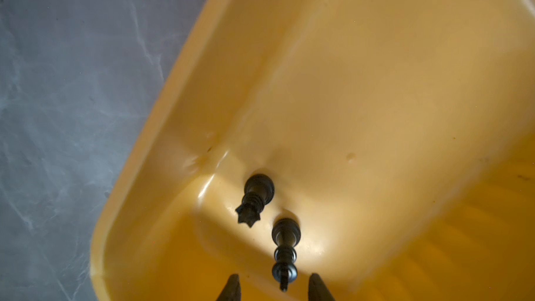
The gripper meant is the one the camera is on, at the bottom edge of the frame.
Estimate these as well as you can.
| end effector advance needed to reach the queen at (255, 198) | 3 cm |
| Wrist image vertical direction from the gripper axis for the queen at (255, 198) | up |
| claw tip to the king at (285, 244) distance | 3 cm |
| side shift to align with the queen at (255, 198) | 1 cm to the left |
